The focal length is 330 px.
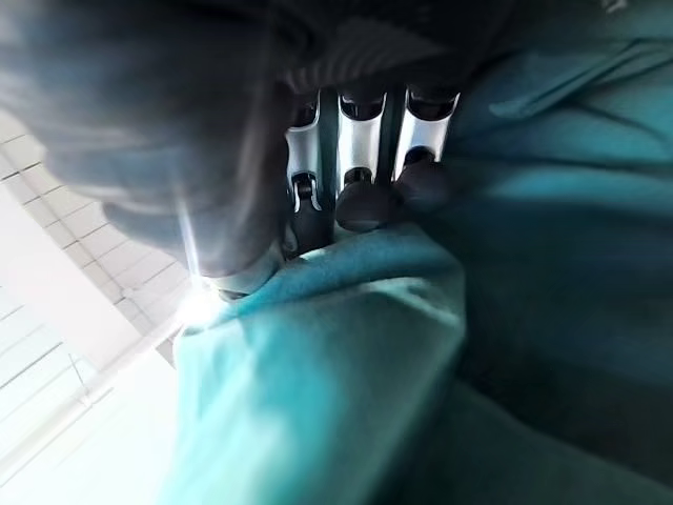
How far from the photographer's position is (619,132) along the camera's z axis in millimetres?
67

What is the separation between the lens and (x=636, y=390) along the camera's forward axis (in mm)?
62

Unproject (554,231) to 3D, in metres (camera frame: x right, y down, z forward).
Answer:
(0.060, -0.009, 0.085)

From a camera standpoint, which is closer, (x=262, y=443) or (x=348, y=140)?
(x=262, y=443)

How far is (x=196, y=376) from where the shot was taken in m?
0.073

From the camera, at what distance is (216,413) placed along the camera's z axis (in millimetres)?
69

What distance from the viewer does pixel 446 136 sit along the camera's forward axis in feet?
0.272

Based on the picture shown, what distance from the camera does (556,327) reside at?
3.18 inches

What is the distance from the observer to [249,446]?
0.063 metres

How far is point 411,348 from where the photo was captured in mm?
65

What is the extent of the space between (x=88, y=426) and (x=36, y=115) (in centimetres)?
173.8

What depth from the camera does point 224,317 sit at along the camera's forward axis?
7.7 cm

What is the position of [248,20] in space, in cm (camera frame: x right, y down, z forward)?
(-0.9, -3.1, 4.2)

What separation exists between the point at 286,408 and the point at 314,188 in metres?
0.067

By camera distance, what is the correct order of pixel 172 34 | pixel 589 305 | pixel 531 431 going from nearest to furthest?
pixel 172 34 < pixel 531 431 < pixel 589 305

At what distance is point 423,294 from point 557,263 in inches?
1.72

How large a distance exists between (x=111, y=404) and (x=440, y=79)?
1.746 metres

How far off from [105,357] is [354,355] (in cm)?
168.3

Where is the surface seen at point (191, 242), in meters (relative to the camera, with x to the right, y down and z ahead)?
(-0.024, -0.005, 0.061)

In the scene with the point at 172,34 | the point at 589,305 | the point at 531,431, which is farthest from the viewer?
the point at 589,305

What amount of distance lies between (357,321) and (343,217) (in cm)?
4.3

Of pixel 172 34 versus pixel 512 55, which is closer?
pixel 172 34

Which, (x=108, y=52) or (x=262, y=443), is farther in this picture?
(x=262, y=443)
